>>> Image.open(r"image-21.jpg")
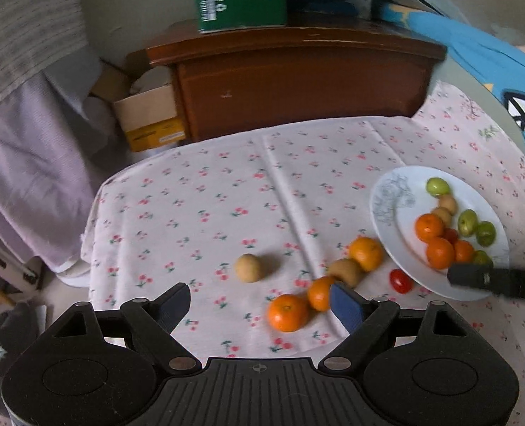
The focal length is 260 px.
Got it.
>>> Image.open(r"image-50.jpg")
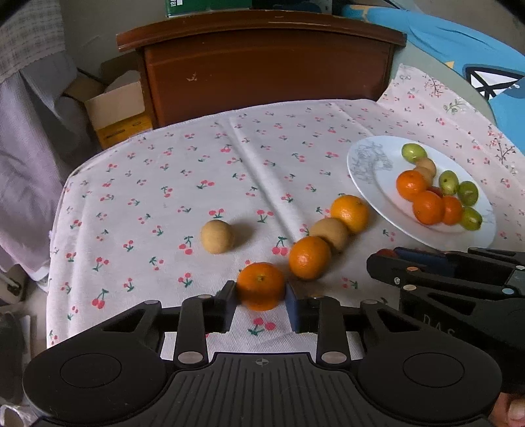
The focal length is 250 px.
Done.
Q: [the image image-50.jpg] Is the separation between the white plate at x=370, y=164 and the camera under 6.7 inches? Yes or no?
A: no
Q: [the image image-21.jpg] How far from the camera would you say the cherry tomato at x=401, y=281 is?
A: That's 8.7 inches.
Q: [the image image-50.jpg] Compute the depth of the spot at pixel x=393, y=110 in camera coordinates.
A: About 15.4 inches from the camera.
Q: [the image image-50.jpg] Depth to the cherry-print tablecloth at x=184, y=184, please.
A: 9.8 inches from the camera.
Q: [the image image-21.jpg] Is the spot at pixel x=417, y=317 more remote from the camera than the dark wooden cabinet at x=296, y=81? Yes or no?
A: no
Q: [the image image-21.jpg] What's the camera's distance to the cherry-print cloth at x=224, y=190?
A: I'd say 12.9 inches.
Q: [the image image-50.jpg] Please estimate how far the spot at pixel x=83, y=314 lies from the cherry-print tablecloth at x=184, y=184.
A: About 6.5 inches, straight-line.
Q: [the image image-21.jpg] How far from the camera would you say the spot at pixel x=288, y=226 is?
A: The camera is 11.3 inches from the spot at pixel x=288, y=226.
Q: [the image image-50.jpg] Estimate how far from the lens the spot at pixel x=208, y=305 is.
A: It's about 4.1 inches away.
